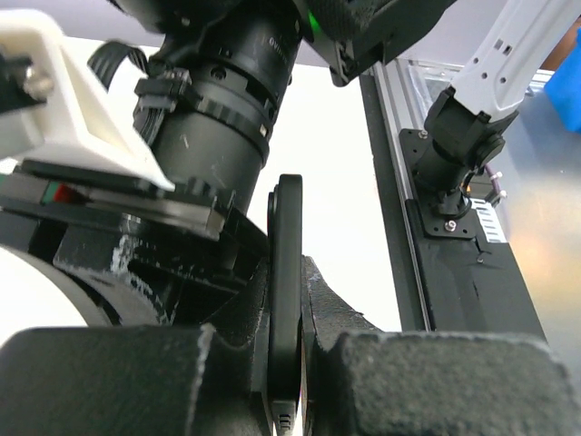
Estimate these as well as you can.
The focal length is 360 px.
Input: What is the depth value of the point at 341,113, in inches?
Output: 22.8
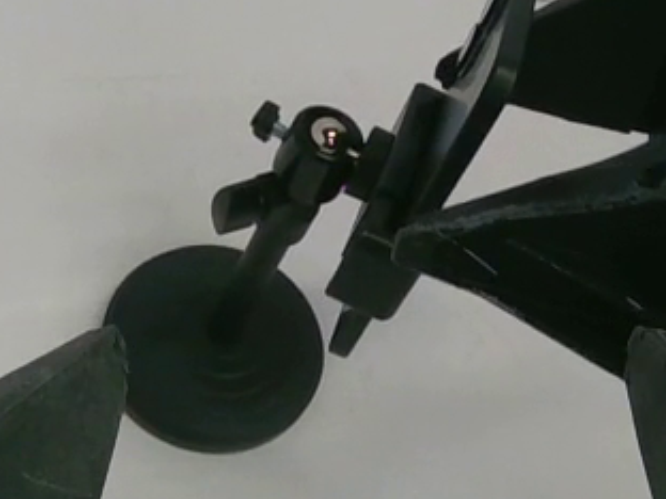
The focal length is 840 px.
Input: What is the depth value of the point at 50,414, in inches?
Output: 4.6
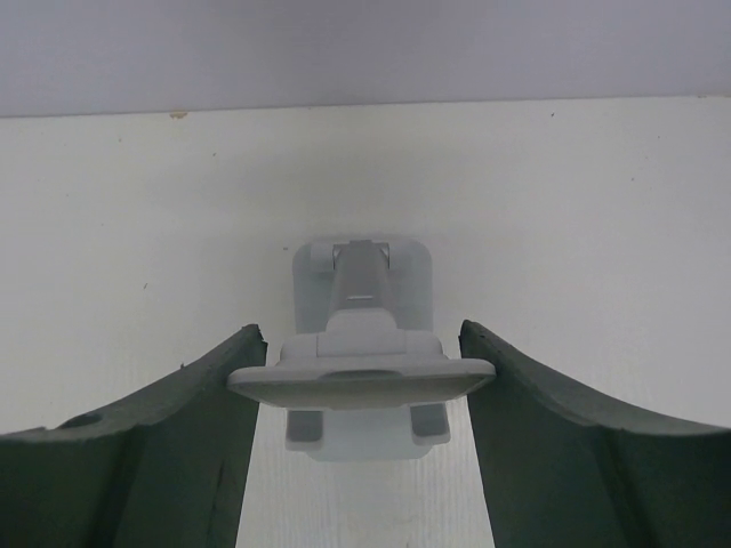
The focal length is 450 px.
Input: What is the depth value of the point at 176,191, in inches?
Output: 9.7
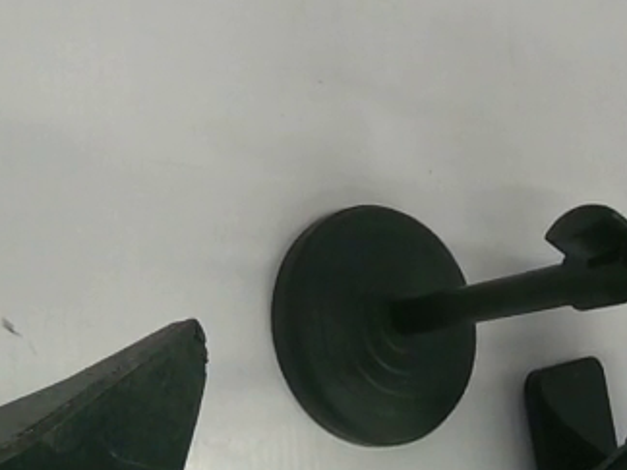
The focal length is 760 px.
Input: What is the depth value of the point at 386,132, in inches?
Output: 15.4
